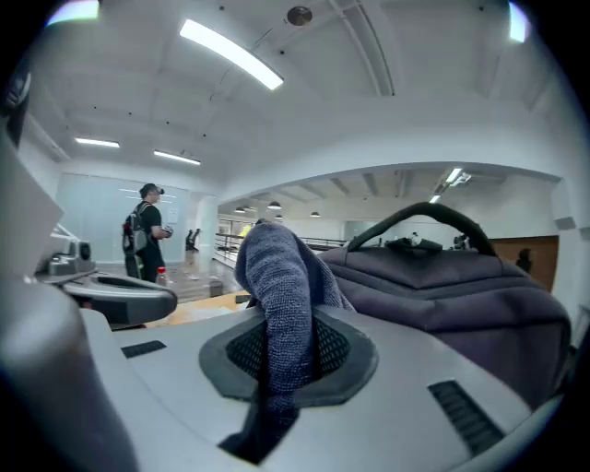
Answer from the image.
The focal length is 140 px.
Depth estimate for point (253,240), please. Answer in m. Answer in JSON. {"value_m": 0.099}
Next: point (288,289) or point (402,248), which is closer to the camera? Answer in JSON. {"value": "point (288,289)"}
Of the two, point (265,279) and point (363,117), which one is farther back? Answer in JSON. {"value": "point (363,117)"}
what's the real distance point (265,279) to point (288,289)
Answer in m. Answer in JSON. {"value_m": 0.015}
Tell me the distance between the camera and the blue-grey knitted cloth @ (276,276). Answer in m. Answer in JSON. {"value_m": 0.083}
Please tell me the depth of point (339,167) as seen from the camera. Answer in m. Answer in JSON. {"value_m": 1.996}
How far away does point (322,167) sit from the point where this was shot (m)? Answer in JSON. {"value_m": 2.178}
